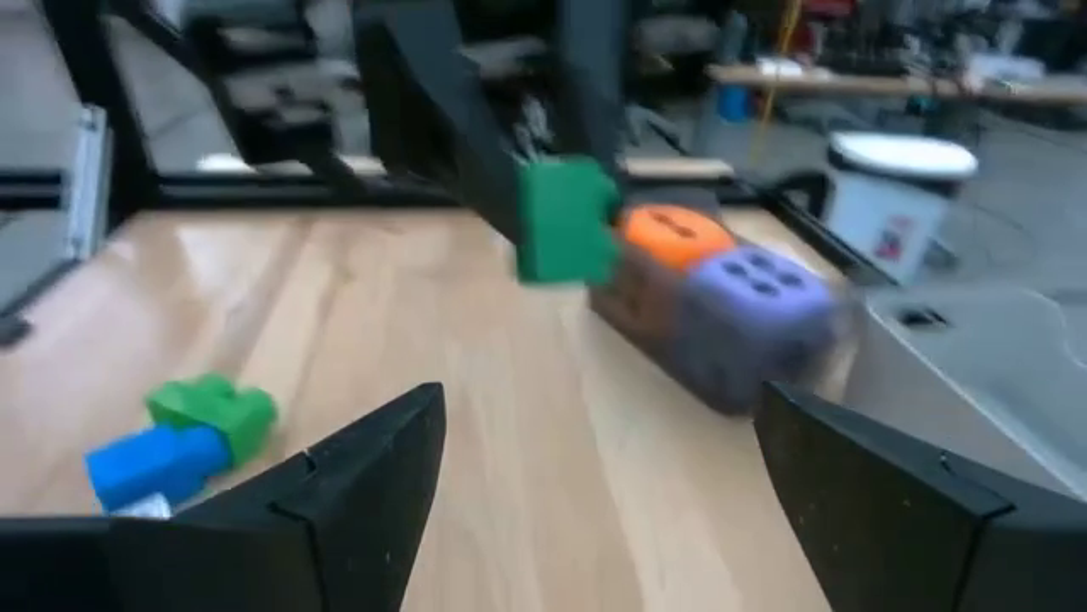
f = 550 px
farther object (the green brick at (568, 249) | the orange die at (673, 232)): orange die
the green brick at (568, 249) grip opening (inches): 0.9
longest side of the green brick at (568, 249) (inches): 1.3
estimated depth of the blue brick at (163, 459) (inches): 10.6
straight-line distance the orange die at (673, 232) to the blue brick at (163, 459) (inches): 13.5
